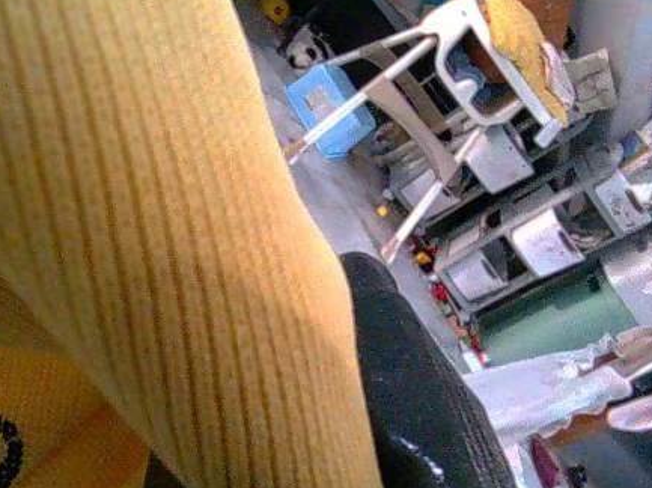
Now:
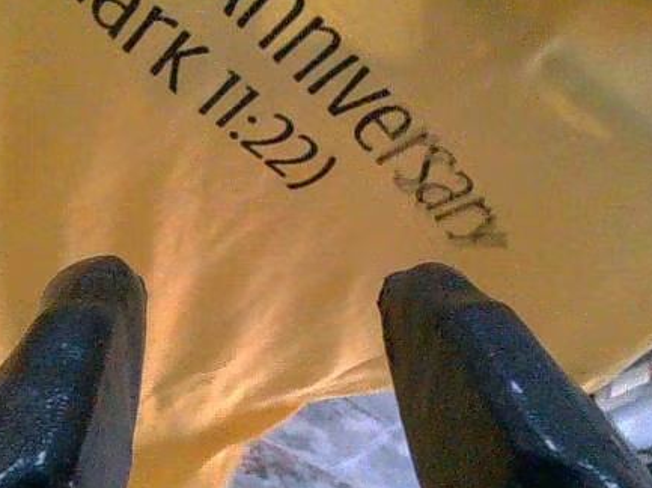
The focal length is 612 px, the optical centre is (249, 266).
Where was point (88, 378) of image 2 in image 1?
on the gripper
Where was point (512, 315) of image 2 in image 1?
on the gripper
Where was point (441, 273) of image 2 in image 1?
on the gripper
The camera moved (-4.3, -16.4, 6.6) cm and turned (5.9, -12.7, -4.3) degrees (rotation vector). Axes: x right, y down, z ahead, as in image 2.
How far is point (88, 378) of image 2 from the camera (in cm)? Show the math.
Same point in image 1: it moves with the camera, so can't triangulate
Depth by eye ≈ 6.5 cm
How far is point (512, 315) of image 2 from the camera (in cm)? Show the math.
Same point in image 1: it moves with the camera, so can't triangulate
Depth by eye ≈ 7.6 cm
